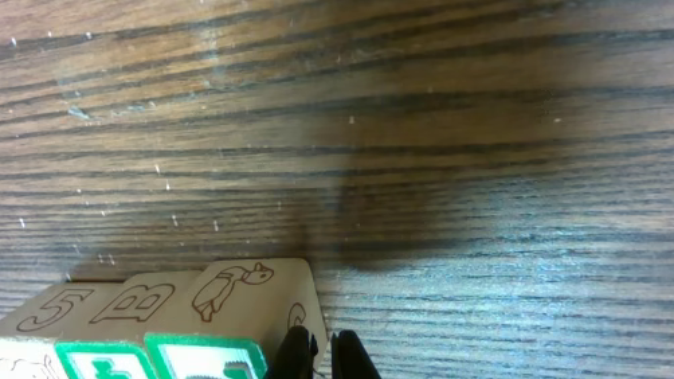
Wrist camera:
Distance from pixel (212, 350) to the duck block near (245, 304)? Tell me briefly. -> I'd say 1.2 centimeters.
Along the viewing direction, how far away is the duck block near (245, 304)? Tell me briefly. -> Its depth is about 10.0 centimeters.
In this picture, how far from the camera is pixel (38, 321)? Tell me briefly. -> It's 11.8 centimeters away.
distance camera pixel (645, 222)
Tell me briefly. -> Close to 8.7 centimeters.
Estimate, in the real 3D scene, the distance from pixel (576, 206) to pixel (565, 170). Tell me briefly. -> Best guess: 0.8 centimeters.
